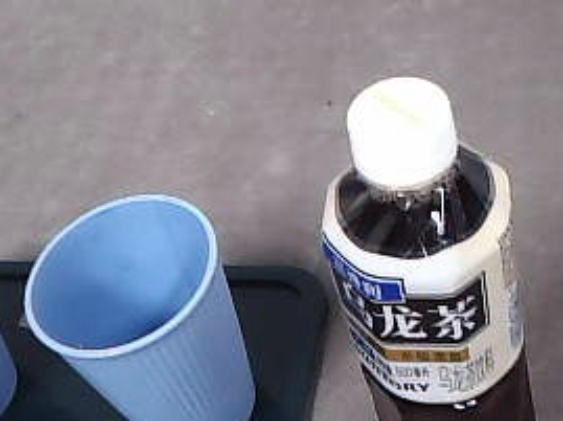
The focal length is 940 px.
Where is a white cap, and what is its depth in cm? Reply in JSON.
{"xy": [400, 122], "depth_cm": 26.5}
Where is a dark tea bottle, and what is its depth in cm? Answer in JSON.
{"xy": [419, 210], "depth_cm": 27.7}
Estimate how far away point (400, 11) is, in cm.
63.1
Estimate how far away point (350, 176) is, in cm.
29.7
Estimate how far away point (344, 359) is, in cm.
46.1
